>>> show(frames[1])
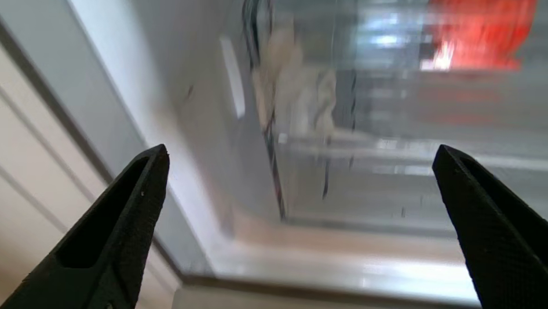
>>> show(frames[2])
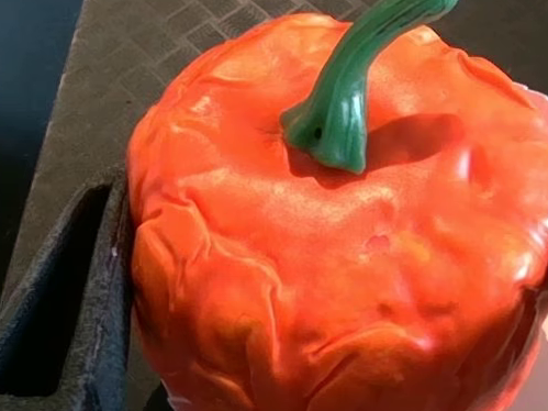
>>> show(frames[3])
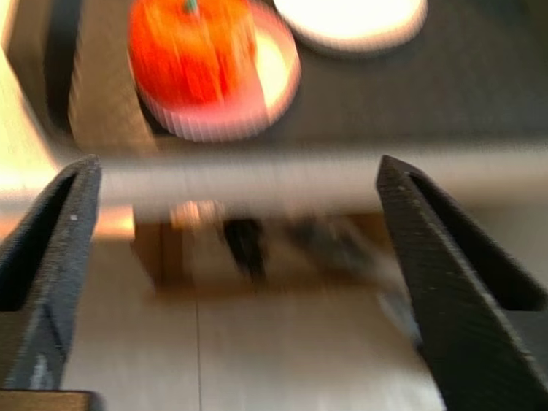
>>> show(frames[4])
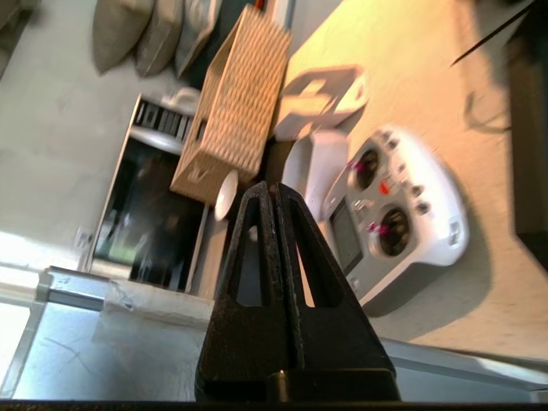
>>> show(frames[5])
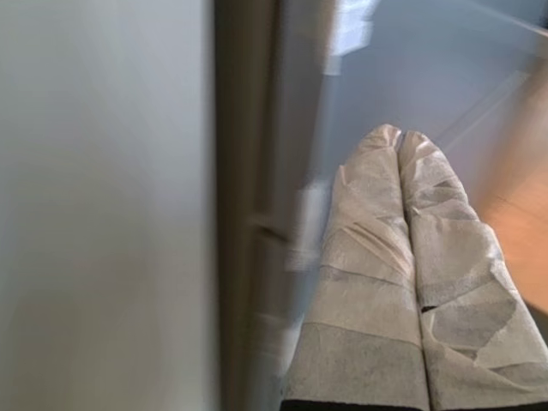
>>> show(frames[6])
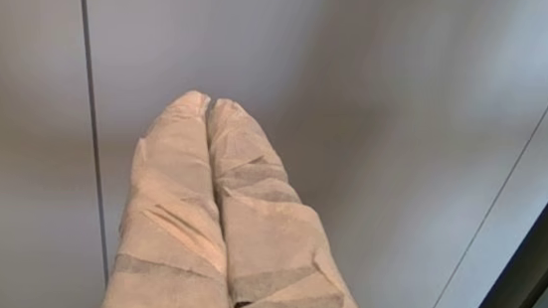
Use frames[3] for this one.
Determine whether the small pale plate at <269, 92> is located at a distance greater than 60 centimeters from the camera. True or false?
False.
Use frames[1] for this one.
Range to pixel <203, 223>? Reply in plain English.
From where the picture was taken, pixel <203, 223> is about 22.1 centimeters away.
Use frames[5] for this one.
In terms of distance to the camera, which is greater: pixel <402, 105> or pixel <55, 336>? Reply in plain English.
When pixel <402, 105> and pixel <55, 336> are compared by camera distance, the farther is pixel <402, 105>.
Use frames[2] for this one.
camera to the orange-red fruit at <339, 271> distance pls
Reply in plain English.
Judging by eye, the orange-red fruit at <339, 271> is 9.0 centimeters from the camera.
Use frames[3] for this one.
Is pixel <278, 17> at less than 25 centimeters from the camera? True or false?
False.
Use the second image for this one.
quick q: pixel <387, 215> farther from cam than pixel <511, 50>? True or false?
False.
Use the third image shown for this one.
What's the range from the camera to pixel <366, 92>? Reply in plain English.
From the lens, pixel <366, 92> is about 31.0 centimeters away.
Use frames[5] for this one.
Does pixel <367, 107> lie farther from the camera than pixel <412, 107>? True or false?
False.
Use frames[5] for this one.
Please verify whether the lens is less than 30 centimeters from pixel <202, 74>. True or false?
False.
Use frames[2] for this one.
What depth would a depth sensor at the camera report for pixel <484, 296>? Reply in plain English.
Pixel <484, 296> sits 8.9 centimeters from the camera.
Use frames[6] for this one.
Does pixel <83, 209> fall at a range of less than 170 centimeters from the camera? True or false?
True.
